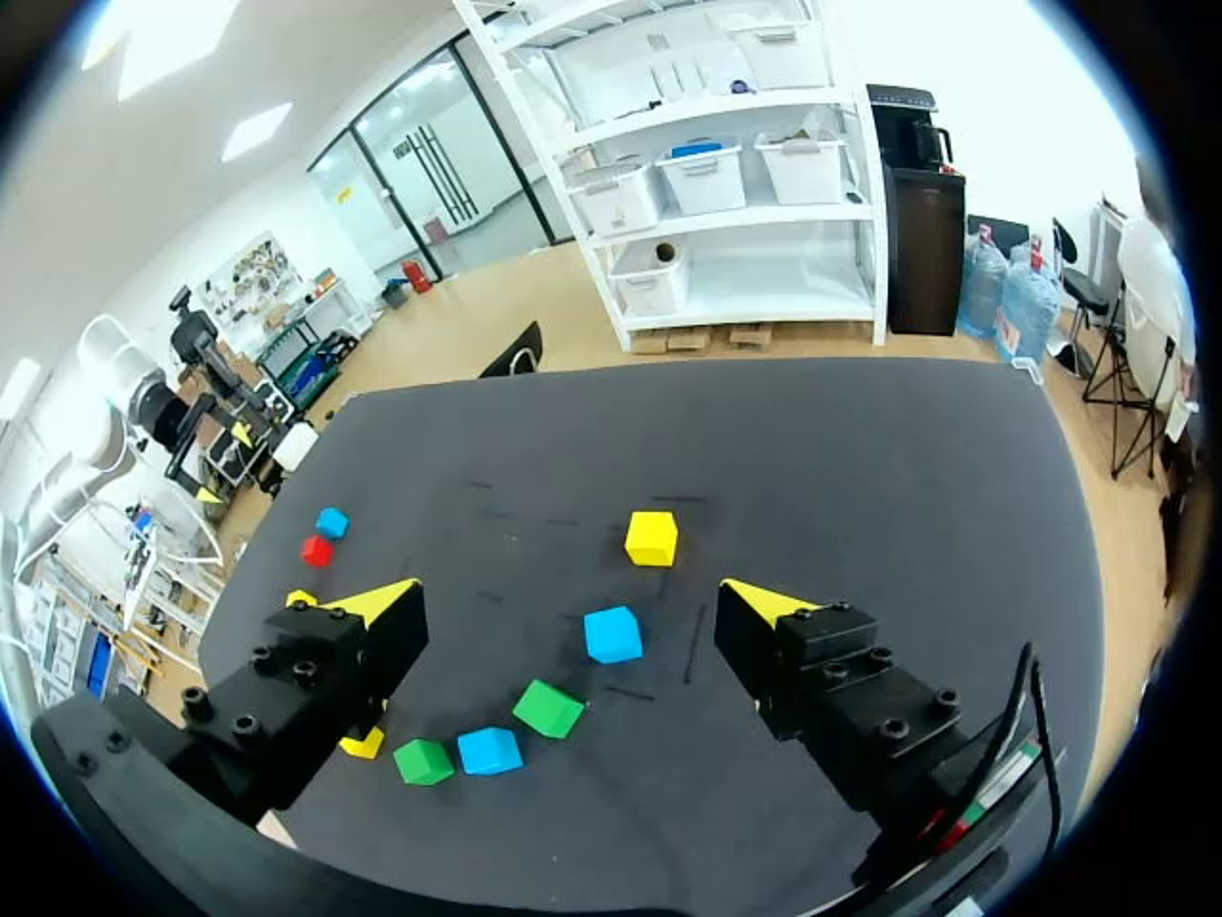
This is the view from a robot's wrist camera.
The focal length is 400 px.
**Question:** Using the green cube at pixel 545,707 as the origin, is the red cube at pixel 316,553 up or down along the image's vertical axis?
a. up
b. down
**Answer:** a.

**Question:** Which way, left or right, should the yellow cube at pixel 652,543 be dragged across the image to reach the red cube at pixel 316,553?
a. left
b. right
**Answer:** a.

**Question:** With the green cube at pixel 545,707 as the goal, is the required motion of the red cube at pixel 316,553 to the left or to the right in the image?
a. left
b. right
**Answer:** b.

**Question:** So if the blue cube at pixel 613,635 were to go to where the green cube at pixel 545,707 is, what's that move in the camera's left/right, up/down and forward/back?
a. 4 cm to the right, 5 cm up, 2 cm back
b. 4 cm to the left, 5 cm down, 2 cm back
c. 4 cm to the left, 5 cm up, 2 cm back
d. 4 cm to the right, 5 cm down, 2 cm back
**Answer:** b.

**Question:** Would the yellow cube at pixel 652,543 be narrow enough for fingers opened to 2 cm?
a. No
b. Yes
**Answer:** a.

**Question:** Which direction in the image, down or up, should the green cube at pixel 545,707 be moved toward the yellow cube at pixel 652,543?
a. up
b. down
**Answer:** a.

